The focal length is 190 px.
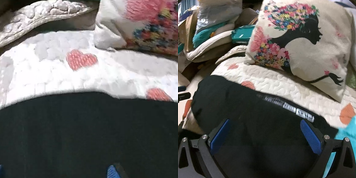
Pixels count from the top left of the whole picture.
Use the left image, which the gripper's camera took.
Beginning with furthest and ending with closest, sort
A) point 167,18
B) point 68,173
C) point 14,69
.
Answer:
1. point 167,18
2. point 14,69
3. point 68,173

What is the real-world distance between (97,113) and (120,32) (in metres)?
0.15

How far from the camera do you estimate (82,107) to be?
19.8 cm

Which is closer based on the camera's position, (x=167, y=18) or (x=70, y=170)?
(x=70, y=170)

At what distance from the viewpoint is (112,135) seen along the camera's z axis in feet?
0.61

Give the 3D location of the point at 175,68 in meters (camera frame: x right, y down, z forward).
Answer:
(0.158, -0.041, 0.315)

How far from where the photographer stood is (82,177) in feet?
0.51

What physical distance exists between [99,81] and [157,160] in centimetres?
12.1

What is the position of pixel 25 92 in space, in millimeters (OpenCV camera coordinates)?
(-74, 3, 212)

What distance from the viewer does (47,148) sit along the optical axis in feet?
0.54

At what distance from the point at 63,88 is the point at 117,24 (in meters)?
0.14

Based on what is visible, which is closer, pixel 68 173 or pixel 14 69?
pixel 68 173

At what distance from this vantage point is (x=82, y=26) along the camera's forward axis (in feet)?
1.06

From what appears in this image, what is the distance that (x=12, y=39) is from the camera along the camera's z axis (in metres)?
0.26

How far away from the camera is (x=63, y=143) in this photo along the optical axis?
17.2cm

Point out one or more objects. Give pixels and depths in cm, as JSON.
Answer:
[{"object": "cream quilt", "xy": [87, 76], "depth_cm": 24.5}, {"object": "black pants", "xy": [106, 155], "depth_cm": 17.1}]

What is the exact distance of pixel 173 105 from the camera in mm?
243

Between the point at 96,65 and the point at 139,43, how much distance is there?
9.3cm
